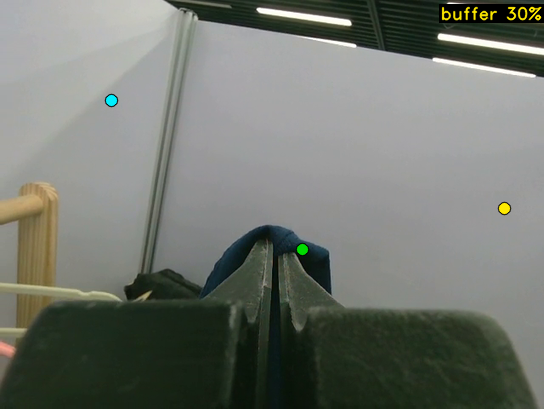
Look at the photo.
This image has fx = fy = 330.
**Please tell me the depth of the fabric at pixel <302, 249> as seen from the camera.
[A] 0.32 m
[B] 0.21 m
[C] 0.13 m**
C

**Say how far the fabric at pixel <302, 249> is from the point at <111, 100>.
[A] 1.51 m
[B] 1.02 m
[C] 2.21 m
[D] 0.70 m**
D

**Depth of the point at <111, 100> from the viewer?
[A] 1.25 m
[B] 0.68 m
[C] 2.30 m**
B

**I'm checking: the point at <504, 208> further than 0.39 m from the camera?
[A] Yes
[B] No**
A

